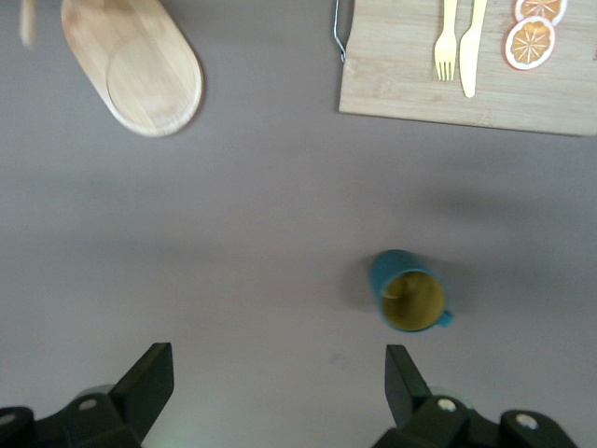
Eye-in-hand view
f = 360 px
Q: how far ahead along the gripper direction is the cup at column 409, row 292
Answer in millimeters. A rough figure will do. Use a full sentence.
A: Measured along the approach axis, the fingertips are short of the cup at column 409, row 292 by 327 mm.
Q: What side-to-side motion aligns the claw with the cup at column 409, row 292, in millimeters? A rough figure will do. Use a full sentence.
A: The arm's lateral step to align the jaws with the cup at column 409, row 292 is 158 mm to the right.
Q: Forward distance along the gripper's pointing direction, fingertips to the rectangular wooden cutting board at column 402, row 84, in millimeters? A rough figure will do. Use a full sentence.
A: The rectangular wooden cutting board at column 402, row 84 lies ahead of the gripper tips, along the gripper axis, by 310 mm.
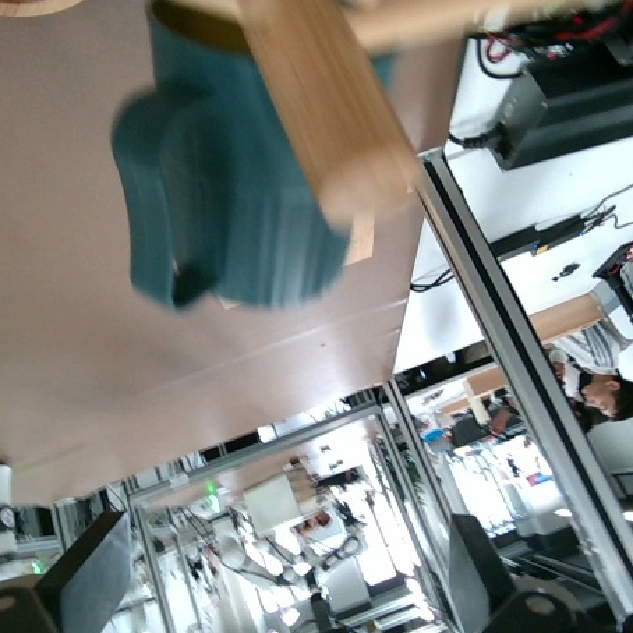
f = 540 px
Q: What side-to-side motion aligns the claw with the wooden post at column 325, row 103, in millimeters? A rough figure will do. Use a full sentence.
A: The arm's lateral step to align the jaws with the wooden post at column 325, row 103 is 11 mm to the right.
